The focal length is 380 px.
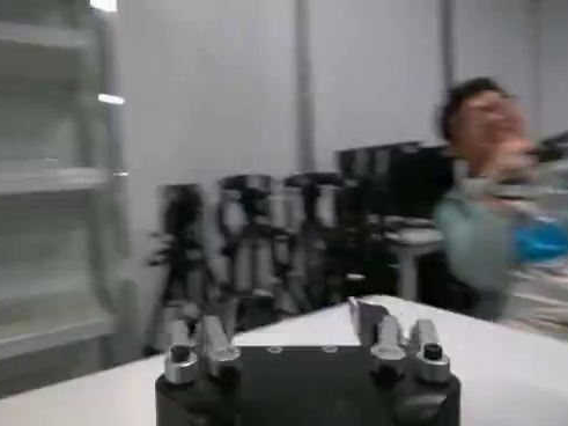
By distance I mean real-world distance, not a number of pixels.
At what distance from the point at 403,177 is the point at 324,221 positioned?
499mm

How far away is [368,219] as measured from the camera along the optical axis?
1604mm

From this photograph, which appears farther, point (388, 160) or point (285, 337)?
point (388, 160)

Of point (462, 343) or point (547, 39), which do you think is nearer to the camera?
point (462, 343)

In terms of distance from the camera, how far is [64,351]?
3.743ft

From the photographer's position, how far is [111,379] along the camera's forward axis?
49.6 cm

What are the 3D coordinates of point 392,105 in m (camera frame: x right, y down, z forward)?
(0.669, -0.660, 2.380)

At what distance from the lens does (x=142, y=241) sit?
1493mm

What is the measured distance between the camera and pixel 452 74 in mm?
2724

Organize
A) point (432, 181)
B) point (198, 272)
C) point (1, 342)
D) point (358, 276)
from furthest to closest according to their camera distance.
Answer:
point (432, 181), point (358, 276), point (198, 272), point (1, 342)

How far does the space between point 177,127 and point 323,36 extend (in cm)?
98.7

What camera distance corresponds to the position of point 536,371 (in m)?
0.464

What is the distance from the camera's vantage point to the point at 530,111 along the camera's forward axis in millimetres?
3429

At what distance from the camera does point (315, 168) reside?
6.742 ft

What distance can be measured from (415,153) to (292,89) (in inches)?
27.43

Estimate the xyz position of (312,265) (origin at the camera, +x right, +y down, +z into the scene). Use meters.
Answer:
(0.113, 0.206, 1.504)

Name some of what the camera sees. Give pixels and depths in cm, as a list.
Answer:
- white table (502, 372): 46.8 cm

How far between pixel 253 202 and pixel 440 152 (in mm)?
962
